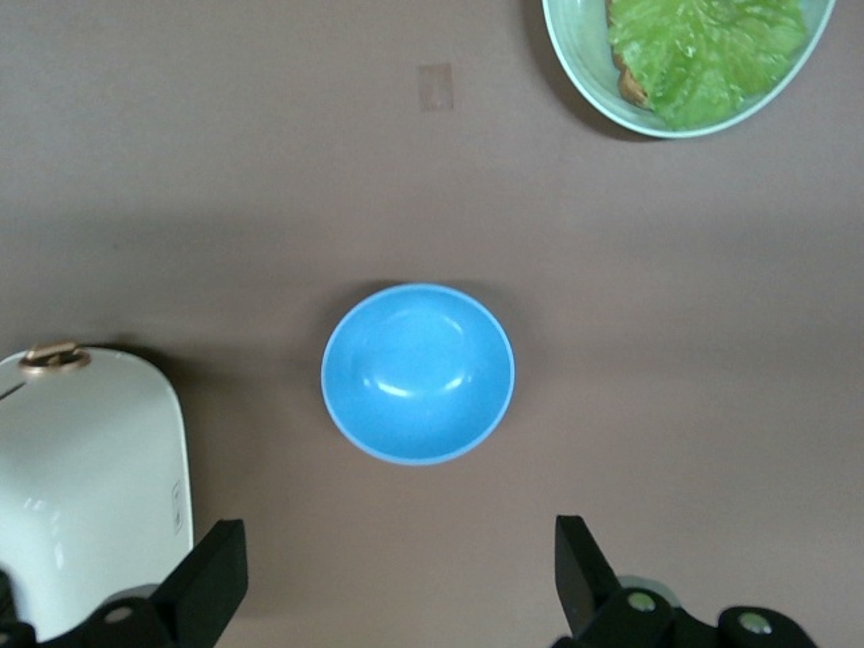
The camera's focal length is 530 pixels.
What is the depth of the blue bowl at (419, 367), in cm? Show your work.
Physical size ≈ 13.5 cm
Opposite edges: (321, 374), (513, 374)
Size in pixels = 513 - 321 = 192 px
Distance from the camera = focal length × physical size / size in pixels = 530 × 13.5 / 192 = 37.3 cm
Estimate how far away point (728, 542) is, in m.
0.499
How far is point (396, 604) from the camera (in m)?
0.489
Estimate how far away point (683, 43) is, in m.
0.331
